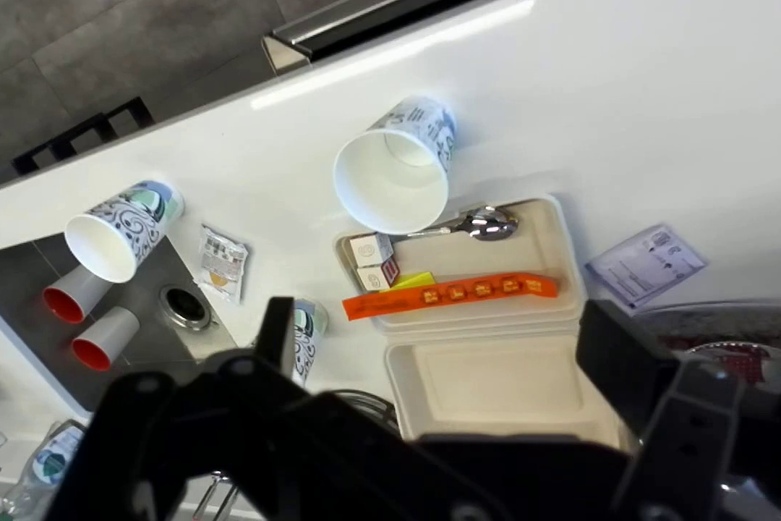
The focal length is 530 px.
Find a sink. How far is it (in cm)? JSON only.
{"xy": [14, 268], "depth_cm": 100.9}
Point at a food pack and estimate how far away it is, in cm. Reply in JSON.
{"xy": [497, 380], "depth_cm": 60.2}
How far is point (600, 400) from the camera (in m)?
0.544
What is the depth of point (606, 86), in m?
0.403
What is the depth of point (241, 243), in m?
0.642
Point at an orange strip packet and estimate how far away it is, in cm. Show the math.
Location: (461, 293)
Edge pixels: (343, 306), (559, 281)
Size in pixels = √((559 - 343)² + (306 - 281)²) = 217 px
Actual size ≈ 22.4 cm
Distance from the camera = focal length · actual size / size in pixels = 530 · 22.4 / 217 = 54.7 cm
